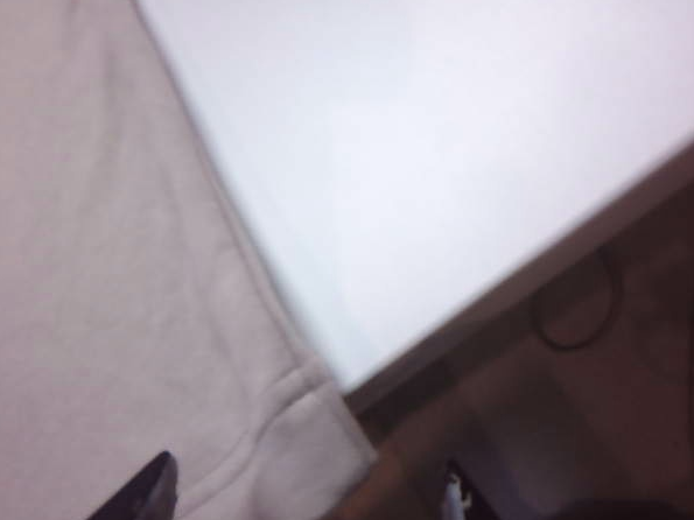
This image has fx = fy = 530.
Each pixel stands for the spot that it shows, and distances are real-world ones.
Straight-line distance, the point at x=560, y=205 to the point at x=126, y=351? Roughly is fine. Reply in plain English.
Going straight from the point at x=560, y=205 to the point at x=126, y=351 covers 13 cm.
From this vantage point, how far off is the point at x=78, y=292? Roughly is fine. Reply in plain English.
The distance from the camera to the point at x=78, y=292 is 17 cm.
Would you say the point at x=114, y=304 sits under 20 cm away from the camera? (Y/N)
Y
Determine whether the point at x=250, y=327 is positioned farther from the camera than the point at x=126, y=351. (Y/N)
N
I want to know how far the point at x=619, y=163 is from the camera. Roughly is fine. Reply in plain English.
The point at x=619, y=163 lies at roughly 9 cm from the camera.
